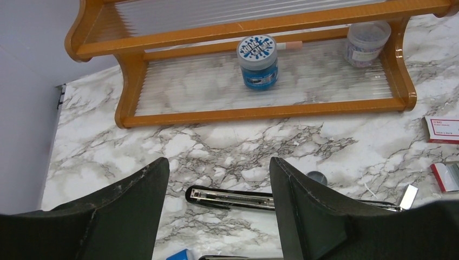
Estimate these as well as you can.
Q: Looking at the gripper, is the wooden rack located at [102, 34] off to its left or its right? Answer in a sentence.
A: To center on the wooden rack, the arm must translate left.
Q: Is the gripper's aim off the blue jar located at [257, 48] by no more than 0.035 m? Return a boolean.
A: False
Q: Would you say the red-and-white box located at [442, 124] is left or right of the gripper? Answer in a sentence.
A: In the photo, the red-and-white box located at [442, 124] is found to the right of the gripper.
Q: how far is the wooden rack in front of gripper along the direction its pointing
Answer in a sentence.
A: The forward distance from the fingertips along the tool axis to the wooden rack is 0.292 m.
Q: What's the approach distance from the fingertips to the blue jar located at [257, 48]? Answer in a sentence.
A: To be level with the blue jar located at [257, 48], the gripper must still advance 0.258 m.
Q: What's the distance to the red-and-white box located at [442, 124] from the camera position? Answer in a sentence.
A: The red-and-white box located at [442, 124] appears at a camera distance of 0.336 m.
